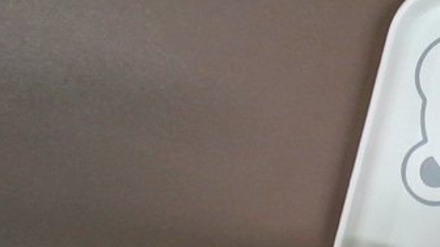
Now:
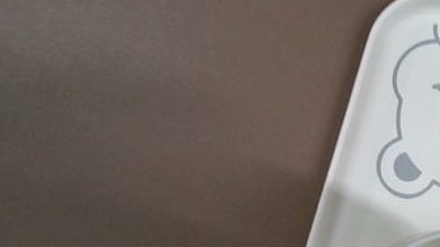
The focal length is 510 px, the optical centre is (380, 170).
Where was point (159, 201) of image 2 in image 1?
[167, 220]
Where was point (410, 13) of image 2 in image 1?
[432, 4]
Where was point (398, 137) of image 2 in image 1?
[424, 140]
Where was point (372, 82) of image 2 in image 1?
[393, 82]
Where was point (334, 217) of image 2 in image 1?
[358, 230]
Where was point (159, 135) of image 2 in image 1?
[164, 148]
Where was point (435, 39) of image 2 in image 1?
out of view
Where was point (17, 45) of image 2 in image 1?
[7, 57]
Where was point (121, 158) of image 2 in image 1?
[124, 175]
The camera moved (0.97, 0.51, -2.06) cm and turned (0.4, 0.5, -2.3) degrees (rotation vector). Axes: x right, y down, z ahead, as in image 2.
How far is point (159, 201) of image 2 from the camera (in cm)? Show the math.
Match in image 1: (167, 220)
Lens distortion: small
Without the rotation = (167, 220) rotated by (-0.4, -0.5, 2.3) degrees = (160, 215)
Parallax in y = 215 - 201 = 14 px
Pixels from centre = 215 - 170 = 45 px
Depth = (focal length * move down - pixels from centre * move ahead) / parallax = (510 * 0.51 - 45 * (-2.06)) / 14 = (260.1 - (-92.7)) / 14 = 352.8 / 14 = 25.2 cm
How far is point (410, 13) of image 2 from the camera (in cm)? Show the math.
Match in image 1: (432, 4)
Lens distortion: small
Without the rotation = (432, 4) rotated by (-0.4, -0.5, 2.3) degrees = (434, 10)
Parallax in x = 434 - 410 = 24 px
Pixels from centre = 434 - 380 = 54 px
Depth = (focal length * move right - pixels from centre * move ahead) / parallax = (510 * 0.97 - 54 * (-2.06)) / 24 = (494.7 - (-111.24)) / 24 = 605.94 / 24 = 25.2 cm
